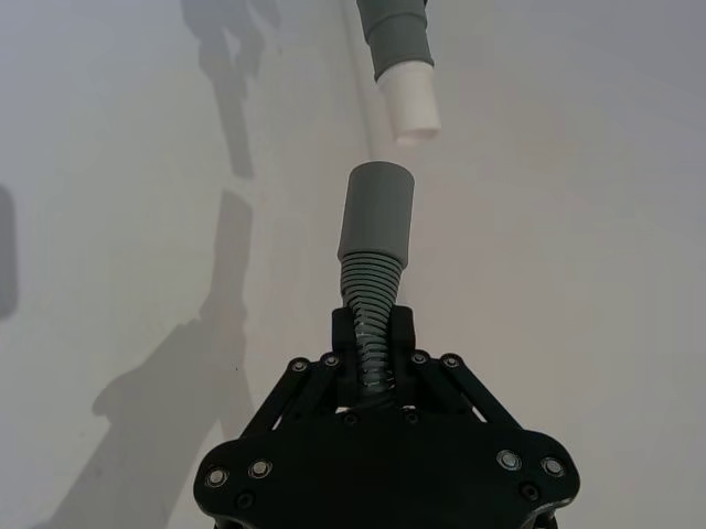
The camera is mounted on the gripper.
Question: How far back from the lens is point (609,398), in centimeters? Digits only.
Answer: 44.6

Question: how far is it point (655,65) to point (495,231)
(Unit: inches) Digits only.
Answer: 9.8

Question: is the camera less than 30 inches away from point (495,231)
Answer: yes

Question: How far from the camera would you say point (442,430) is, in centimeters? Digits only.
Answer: 11.6

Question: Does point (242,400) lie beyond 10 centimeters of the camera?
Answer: yes

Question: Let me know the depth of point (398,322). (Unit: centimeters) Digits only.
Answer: 16.3

